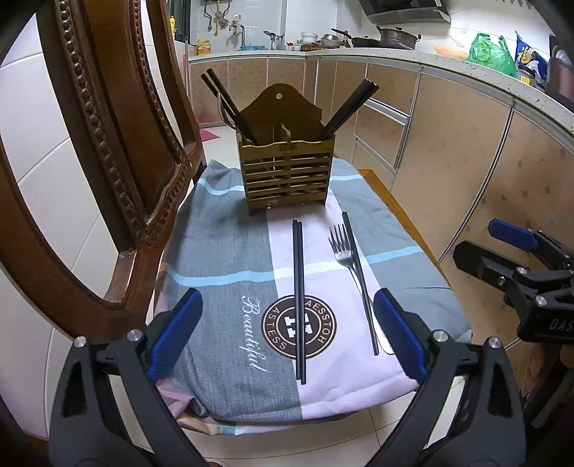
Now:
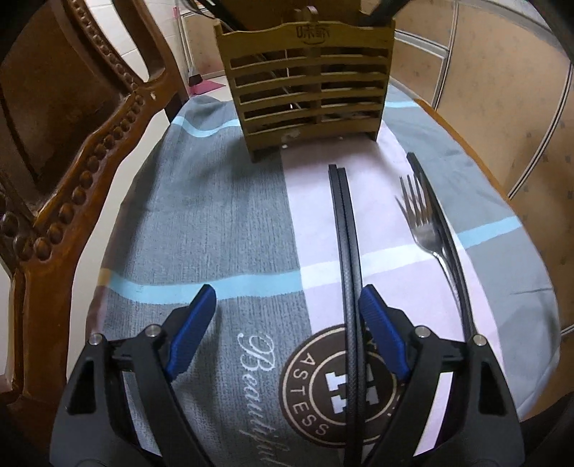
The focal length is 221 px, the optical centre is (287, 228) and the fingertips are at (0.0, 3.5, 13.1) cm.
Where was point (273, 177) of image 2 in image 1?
[261, 225]
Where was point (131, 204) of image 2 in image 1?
[176, 232]
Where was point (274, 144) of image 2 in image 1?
[263, 206]
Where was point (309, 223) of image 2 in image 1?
[279, 250]
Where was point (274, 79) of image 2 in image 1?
[266, 171]
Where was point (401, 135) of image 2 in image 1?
[341, 201]
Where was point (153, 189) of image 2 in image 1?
[187, 225]
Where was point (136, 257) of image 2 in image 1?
[181, 262]
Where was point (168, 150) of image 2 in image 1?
[196, 201]
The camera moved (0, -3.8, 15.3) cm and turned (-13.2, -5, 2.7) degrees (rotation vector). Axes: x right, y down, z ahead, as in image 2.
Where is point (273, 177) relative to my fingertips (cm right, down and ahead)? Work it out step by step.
In image 1: (261, 225)
Lens distortion: small
With the camera's turn undone = (261, 225) rotated by (13.2, 5, -2.7) degrees = (279, 174)
Shift in x = 279 - 273 = 6 px, too small to triangulate
Depth by eye ~ 19.4 cm
Right of the camera = (x - centre x) * depth / focal length = (273 - 287) * 19.4 / 221 = -1.2 cm
Down from the camera = (y - centre y) * depth / focal length = (177 - 228) * 19.4 / 221 = -4.5 cm
Offset = (right, down, depth) - fingertips = (-1.2, -4.5, 19.4) - (0.0, 3.5, 13.1) = (-1.2, -8.0, 6.3) cm
Between the fingers? no
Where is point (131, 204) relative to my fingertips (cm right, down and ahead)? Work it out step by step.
In image 1: (176, 232)
Lens distortion: too large to triangulate
Depth by eye ~ 17.3 cm
Right of the camera ~ -15.0 cm
Down from the camera ~ -2.3 cm
Offset = (right, down, depth) - fingertips = (-15.0, -2.3, 17.3) - (0.0, 3.5, 13.1) = (-15.0, -5.8, 4.2) cm
Between the fingers? no
